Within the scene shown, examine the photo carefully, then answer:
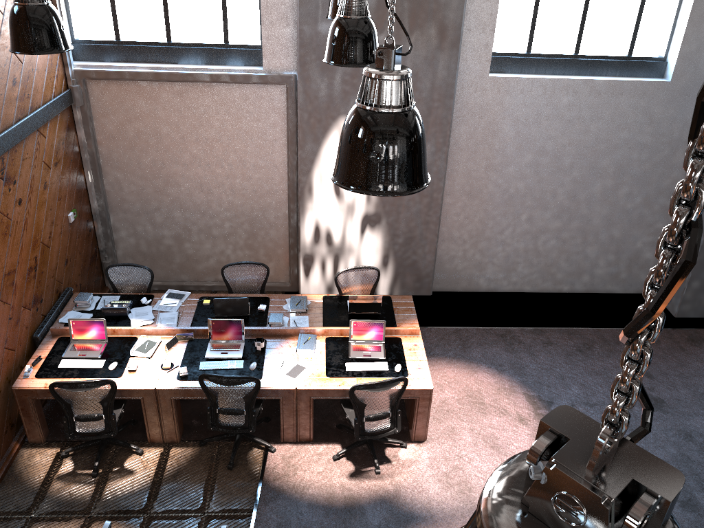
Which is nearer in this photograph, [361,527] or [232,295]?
[361,527]

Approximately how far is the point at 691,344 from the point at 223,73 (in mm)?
7013

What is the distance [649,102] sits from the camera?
25.8ft

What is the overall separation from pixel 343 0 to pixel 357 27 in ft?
0.76

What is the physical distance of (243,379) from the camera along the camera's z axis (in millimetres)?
5665

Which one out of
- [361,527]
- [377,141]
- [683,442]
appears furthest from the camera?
[683,442]

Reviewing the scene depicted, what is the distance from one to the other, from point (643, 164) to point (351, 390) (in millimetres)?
5368

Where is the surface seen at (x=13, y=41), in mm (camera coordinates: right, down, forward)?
(-2501, -1643, 4503)

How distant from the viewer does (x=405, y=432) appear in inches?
258

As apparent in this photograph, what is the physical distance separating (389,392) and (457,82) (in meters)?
4.06

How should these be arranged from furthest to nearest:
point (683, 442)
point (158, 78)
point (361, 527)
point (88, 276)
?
point (88, 276)
point (158, 78)
point (683, 442)
point (361, 527)

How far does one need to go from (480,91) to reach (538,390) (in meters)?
3.75

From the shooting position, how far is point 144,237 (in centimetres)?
850

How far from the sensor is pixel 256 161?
8.02 meters

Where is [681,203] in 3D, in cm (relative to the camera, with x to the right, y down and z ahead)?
(25, -4, 45)

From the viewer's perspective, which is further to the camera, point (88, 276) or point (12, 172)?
point (88, 276)

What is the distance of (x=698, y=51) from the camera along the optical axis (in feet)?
24.8

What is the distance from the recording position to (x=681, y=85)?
25.5 feet

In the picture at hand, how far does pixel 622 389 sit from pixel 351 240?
25.5ft

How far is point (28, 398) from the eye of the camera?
596 centimetres

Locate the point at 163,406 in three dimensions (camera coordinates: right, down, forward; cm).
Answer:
(-187, 142, 608)

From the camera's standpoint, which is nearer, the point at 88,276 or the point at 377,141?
the point at 377,141

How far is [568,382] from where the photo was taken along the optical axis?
7.39 metres
